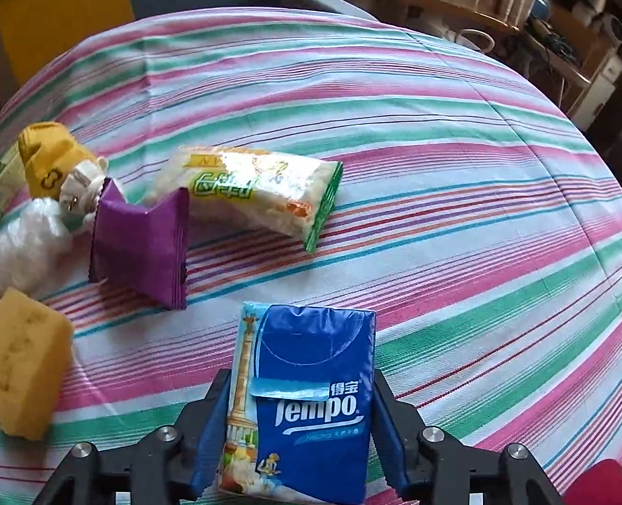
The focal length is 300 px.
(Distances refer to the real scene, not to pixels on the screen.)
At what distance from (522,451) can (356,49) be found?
360 mm

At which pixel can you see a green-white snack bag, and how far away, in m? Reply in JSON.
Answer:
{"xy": [252, 192], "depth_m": 0.137}

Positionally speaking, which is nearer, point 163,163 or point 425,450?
point 425,450

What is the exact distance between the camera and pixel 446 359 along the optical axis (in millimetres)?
124

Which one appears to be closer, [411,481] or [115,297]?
[411,481]

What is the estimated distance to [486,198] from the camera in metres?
0.179

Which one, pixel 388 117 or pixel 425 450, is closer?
pixel 425 450

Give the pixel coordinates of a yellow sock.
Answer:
(50, 163)

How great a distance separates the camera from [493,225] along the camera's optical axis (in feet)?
0.549

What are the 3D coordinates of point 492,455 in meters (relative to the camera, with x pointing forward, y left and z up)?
(0.061, -0.055, -0.057)

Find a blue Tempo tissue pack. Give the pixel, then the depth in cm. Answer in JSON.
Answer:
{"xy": [306, 401], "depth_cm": 8.8}

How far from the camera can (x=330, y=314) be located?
0.346ft

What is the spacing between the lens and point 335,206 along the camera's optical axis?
0.541ft

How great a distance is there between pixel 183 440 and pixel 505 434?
14.3 centimetres

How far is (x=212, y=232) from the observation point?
6.03 inches

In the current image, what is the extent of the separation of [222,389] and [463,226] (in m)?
0.157

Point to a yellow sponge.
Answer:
(19, 362)

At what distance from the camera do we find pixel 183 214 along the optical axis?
0.126 meters

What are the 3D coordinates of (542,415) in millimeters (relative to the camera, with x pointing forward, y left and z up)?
(107, -129, -81)

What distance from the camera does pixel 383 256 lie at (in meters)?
0.150

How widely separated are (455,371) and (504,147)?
0.674ft

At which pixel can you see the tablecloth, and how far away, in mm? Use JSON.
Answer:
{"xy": [471, 201], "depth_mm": 175}

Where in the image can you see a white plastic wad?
(28, 240)
